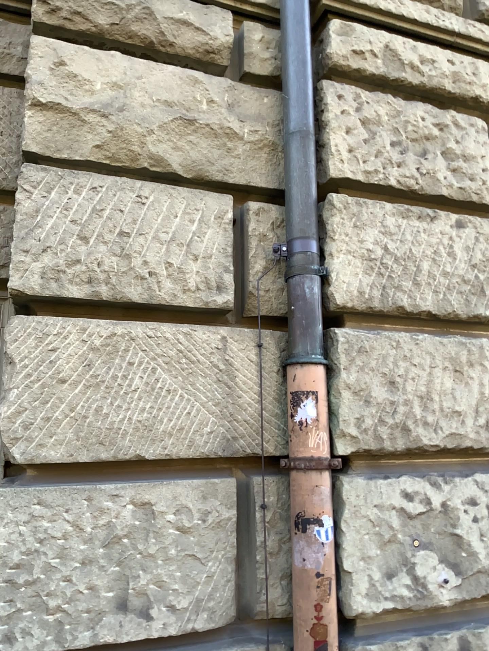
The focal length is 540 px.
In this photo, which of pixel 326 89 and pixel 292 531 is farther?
pixel 326 89

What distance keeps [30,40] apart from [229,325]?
1.23 meters

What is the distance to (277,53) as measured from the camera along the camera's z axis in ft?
7.25

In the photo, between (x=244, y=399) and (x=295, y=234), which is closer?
(x=244, y=399)

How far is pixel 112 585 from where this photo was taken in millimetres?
1568

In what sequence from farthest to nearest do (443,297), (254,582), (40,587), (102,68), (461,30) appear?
1. (461,30)
2. (443,297)
3. (102,68)
4. (254,582)
5. (40,587)

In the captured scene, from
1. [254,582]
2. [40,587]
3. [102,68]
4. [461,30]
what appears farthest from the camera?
[461,30]

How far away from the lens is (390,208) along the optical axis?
2080mm

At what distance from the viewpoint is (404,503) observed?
5.94 feet

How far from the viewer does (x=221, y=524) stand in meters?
1.74

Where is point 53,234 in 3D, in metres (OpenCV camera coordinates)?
(-0.61, -0.27, 1.73)

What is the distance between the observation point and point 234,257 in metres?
1.97

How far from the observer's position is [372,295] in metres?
1.98

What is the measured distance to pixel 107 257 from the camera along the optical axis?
1.76 metres

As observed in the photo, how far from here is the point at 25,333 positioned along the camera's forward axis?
1.63 metres

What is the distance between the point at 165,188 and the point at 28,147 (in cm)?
48

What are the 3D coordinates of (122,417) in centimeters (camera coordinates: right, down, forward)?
(-38, 31, 168)

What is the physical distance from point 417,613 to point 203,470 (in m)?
0.89

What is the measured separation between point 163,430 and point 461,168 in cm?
163

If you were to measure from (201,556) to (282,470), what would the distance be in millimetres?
384

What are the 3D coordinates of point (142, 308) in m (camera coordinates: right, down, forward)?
(-0.36, -0.04, 1.90)

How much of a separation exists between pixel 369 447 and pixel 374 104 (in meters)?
1.37
